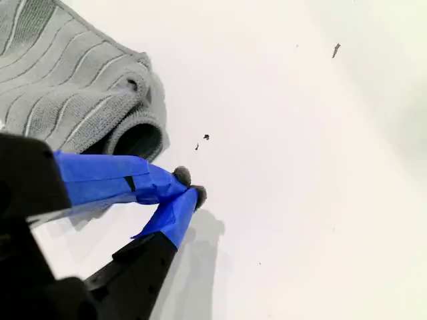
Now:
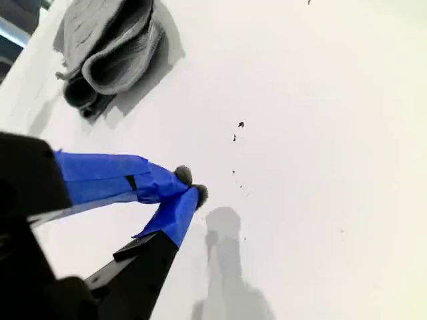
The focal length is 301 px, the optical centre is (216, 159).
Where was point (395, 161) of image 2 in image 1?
[321, 218]
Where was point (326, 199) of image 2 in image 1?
[260, 230]
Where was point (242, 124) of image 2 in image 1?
[207, 136]
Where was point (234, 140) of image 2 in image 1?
[196, 149]
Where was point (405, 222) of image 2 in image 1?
[312, 269]
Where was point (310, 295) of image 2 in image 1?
[223, 305]
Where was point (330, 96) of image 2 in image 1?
[291, 141]
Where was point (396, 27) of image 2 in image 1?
[363, 102]
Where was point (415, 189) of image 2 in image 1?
[328, 246]
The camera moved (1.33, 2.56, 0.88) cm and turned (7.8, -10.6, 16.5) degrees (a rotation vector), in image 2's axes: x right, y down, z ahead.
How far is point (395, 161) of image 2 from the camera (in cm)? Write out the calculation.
Match in image 1: (321, 218)
Lens distortion: small
With the camera's turn undone = (321, 218) rotated by (-7.8, 10.6, -16.5) degrees = (414, 224)
Parallax in y = 224 - 161 = 63 px
Pixels from centre = 224 - 159 = 65 px
Depth = (focal length * move down - pixels from centre * move ahead) / parallax = (301 * 2.56 - 65 * 0.88) / 63 = (770.56 - 57.2) / 63 = 713.36 / 63 = 11.3 cm
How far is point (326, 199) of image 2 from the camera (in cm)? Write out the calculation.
Match in image 1: (260, 230)
Lens distortion: small
With the camera's turn undone = (260, 230) rotated by (-7.8, 10.6, -16.5) degrees = (348, 254)
Parallax in y = 254 - 199 = 55 px
Pixels from centre = 254 - 159 = 95 px
Depth = (focal length * move down - pixels from centre * move ahead) / parallax = (301 * 2.56 - 95 * 0.88) / 55 = (770.56 - 83.6) / 55 = 686.96 / 55 = 12.5 cm
